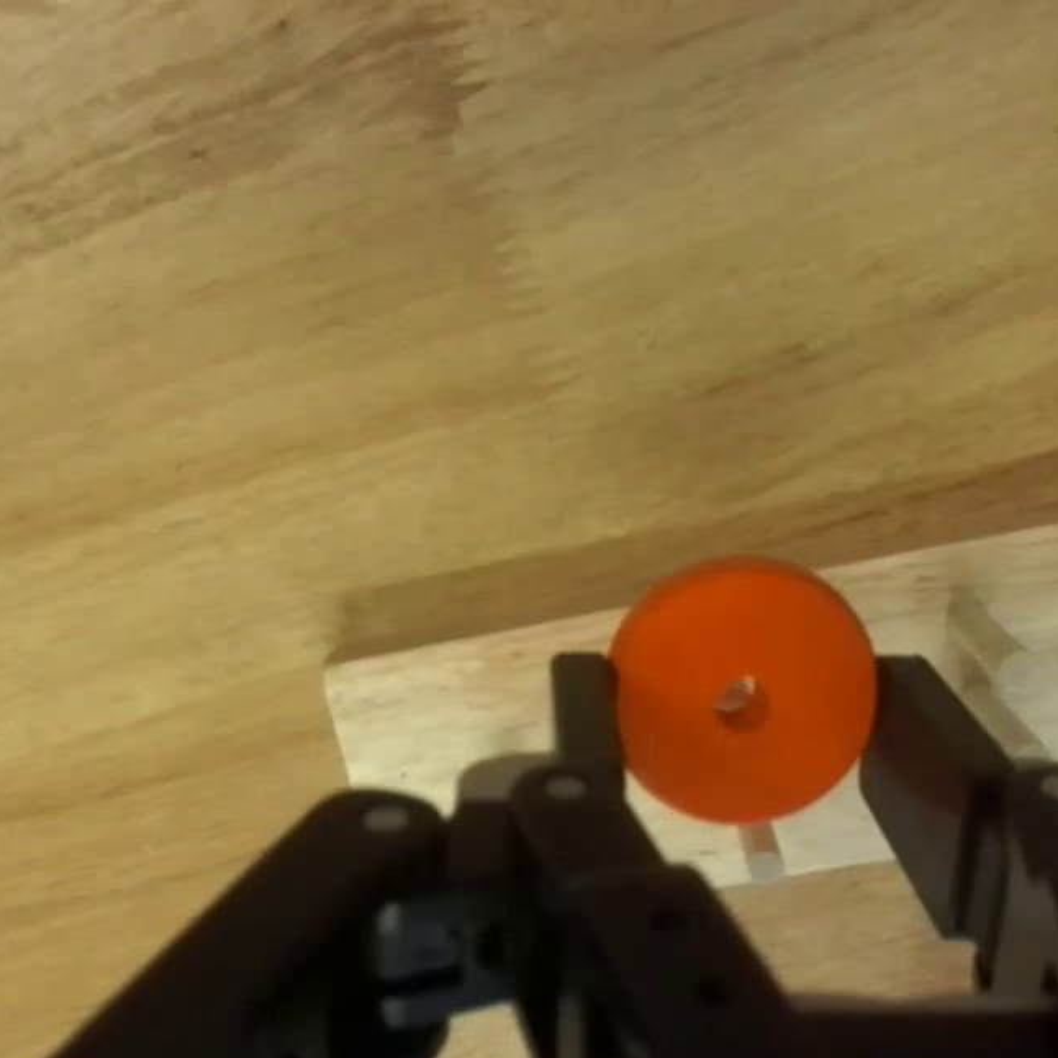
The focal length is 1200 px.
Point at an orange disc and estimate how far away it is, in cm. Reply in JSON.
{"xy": [737, 649], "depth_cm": 16.3}
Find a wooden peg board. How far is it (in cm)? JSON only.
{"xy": [439, 706], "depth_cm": 20.9}
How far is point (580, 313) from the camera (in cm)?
20.0
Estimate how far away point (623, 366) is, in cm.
20.2
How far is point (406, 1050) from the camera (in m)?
0.118
